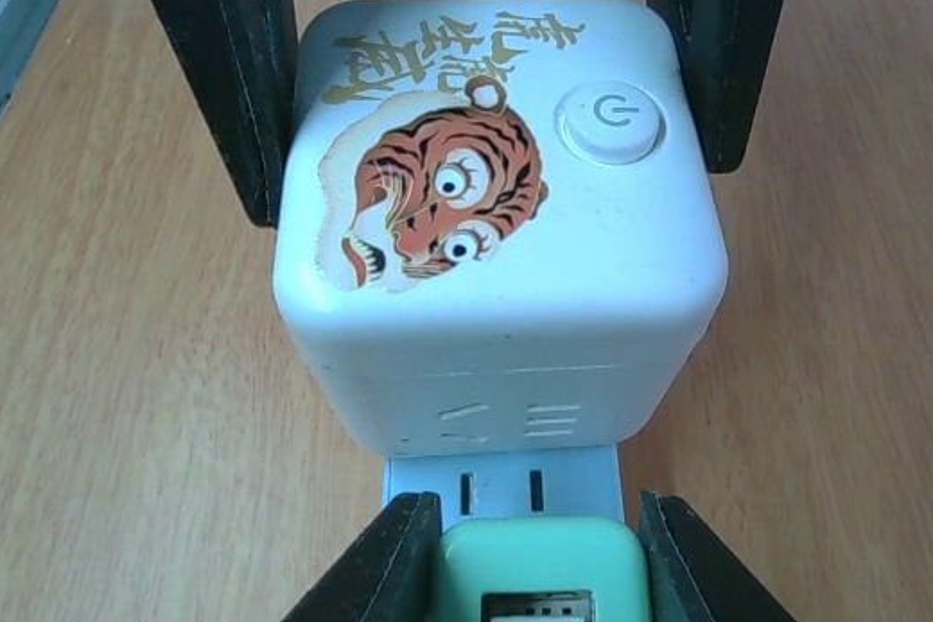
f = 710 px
### Suppose someone stood far beyond both objects, looking straight back toward the camera. Which would be farther from them, the cube at [496, 237] or the strip at [503, 488]?
The cube.

### If the cube at [496, 237] and the strip at [503, 488] were slid sideways until both sat on one line of sight from the camera, which would be hidden behind the other, the cube at [496, 237] or the strip at [503, 488]?
The strip.

